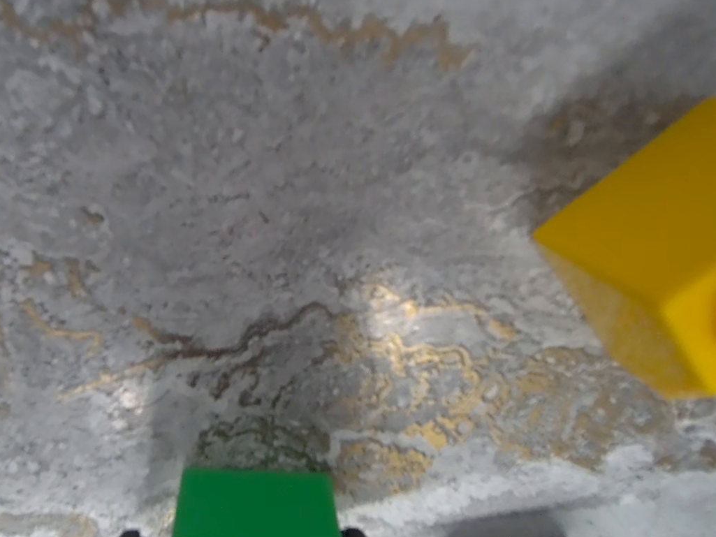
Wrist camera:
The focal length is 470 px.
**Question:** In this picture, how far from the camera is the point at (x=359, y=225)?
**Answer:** 0.08 m

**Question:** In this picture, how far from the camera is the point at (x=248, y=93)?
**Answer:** 0.07 m

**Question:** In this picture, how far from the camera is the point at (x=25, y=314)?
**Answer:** 0.08 m

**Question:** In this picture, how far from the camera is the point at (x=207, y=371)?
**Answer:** 0.09 m

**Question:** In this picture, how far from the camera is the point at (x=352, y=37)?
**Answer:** 0.07 m

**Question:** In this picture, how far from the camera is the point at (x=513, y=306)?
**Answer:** 0.10 m

